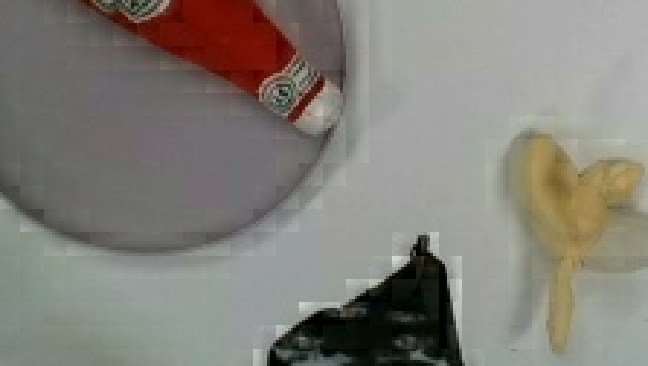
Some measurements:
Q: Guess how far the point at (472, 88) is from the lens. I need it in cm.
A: 57.0
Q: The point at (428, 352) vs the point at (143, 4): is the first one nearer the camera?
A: Yes.
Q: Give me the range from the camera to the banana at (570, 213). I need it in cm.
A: 56.3
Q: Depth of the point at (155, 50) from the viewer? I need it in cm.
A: 58.1
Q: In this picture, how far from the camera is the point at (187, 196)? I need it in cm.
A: 58.5
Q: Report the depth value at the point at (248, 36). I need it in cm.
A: 52.8
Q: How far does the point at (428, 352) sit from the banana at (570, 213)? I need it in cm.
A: 46.5
